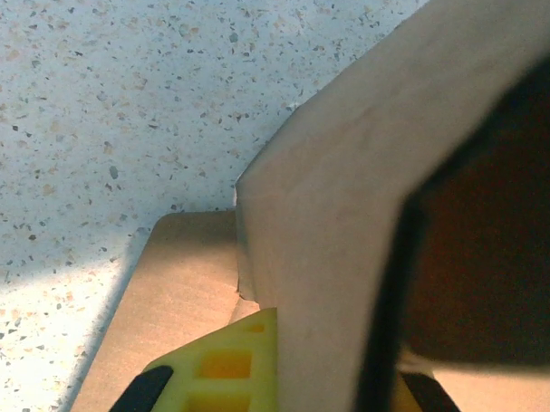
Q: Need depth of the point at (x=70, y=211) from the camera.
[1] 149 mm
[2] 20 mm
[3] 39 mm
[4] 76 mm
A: 1
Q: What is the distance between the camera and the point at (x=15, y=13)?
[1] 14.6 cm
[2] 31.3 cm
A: 1
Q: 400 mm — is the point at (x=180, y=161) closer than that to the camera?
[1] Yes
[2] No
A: 1
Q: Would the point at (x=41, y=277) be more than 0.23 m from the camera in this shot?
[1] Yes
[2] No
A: 2
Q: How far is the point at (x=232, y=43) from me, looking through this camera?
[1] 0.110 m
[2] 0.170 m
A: 2
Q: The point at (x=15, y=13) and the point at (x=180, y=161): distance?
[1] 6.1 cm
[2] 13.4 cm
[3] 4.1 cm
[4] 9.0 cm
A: 4
